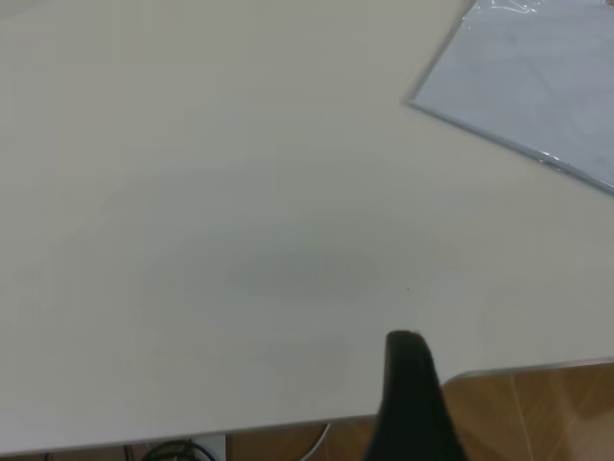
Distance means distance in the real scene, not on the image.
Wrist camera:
Question: Compute the norm of the vector from the point at x=39, y=232 to the point at x=479, y=402. Reply in plain English.
Answer: They're about 1086 millimetres apart.

Question: Along the viewing direction, how far away is the point at x=479, y=402? Reply in plain English.
Answer: The camera is 1330 millimetres from the point at x=479, y=402.

Question: So how far away from us is the point at x=166, y=29 in this picture? Reply in plain English.
Answer: I'd estimate 611 millimetres.

Question: Measured from the camera, is the point at x=330, y=76 farther than the point at x=495, y=265? Reply YES or NO.
Answer: YES

